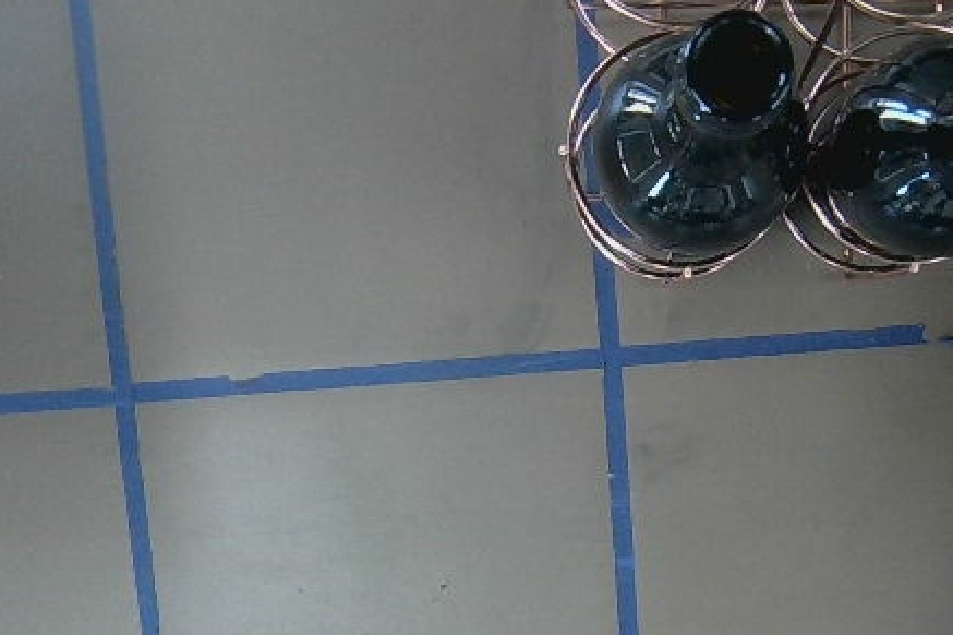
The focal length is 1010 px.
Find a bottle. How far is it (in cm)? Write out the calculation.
Pixel: (698, 136)
Edge pixels: (598, 174), (801, 107)
Size in the image = √((801 − 598)² + (174 − 107)²) = 214 px
Real size ≈ 7.1 cm
Distance from the camera = focal length × real size / size in the image = 1010 × 7.1 / 214 = 33.5 cm
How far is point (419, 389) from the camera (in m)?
0.503
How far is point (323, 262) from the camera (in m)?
0.497
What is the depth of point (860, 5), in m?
0.477
